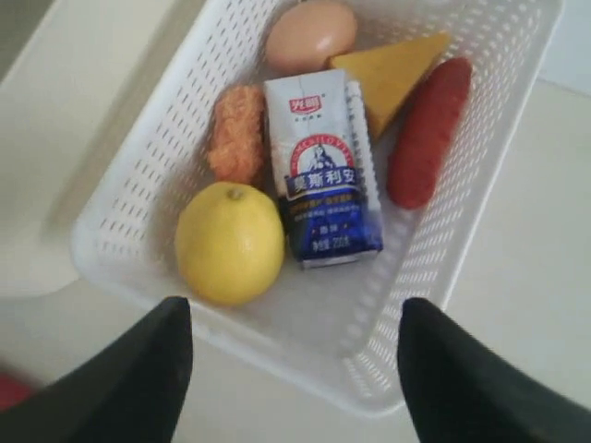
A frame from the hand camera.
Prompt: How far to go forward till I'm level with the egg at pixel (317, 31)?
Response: 17.1 centimeters

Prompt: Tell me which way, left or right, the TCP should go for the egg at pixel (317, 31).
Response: Right

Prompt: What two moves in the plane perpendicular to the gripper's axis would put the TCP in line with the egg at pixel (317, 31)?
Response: 1.4 centimeters to the right / 7.4 centimeters up

